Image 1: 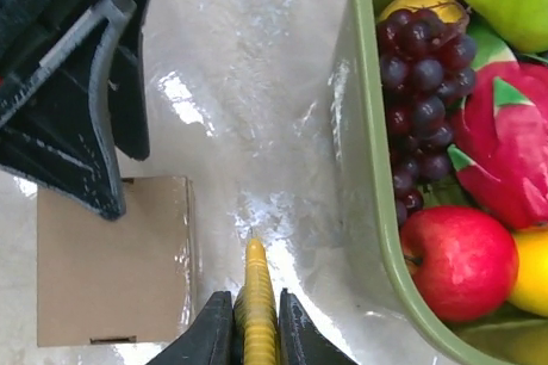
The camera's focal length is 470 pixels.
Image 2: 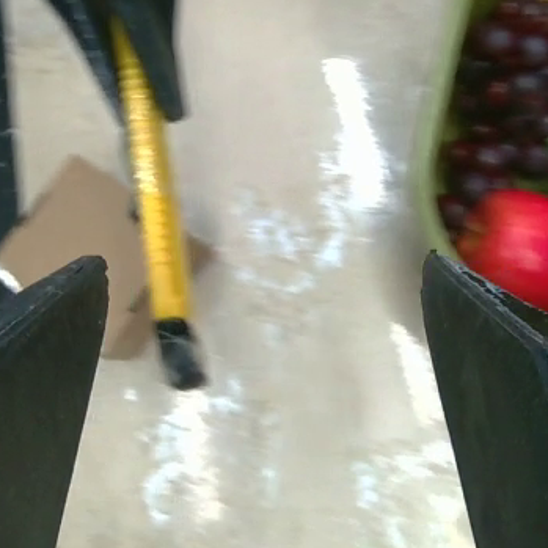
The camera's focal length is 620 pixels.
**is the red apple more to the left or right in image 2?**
right

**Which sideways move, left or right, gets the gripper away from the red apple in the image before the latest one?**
left

